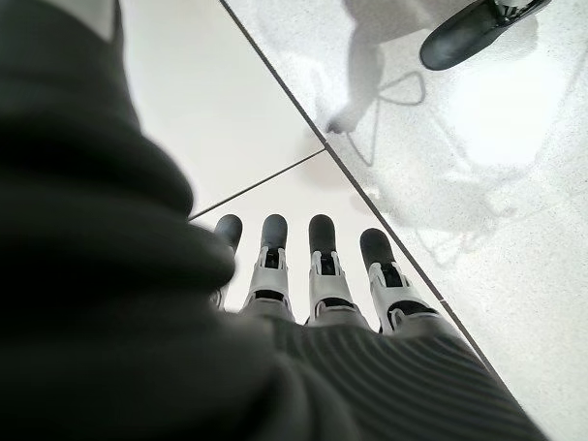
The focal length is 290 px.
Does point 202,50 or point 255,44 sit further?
point 255,44

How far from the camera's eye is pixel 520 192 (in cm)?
48.0

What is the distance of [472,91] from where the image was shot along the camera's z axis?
0.463 metres

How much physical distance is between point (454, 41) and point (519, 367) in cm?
57.1

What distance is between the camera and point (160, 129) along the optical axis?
0.858 ft

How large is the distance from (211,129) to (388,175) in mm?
350

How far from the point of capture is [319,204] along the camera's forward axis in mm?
406

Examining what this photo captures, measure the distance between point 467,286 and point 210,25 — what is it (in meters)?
0.623

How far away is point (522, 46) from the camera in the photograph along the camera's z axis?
1.391 feet

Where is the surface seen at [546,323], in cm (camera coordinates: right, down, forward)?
(42.8, 17.4, 52.2)

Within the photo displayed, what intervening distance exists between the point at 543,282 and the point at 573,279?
0.039 metres

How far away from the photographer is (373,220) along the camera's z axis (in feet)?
1.691

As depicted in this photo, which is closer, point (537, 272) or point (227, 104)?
point (227, 104)

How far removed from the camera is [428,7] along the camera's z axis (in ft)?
1.468

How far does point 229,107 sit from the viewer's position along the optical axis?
363mm

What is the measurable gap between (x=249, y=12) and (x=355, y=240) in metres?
0.478

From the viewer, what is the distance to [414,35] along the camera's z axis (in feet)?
1.529

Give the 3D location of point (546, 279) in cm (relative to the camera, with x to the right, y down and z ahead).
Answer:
(41.1, 9.6, 50.3)

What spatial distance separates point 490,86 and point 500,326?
410 millimetres

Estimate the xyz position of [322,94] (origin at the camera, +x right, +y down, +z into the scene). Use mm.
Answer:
(52, -236, 544)
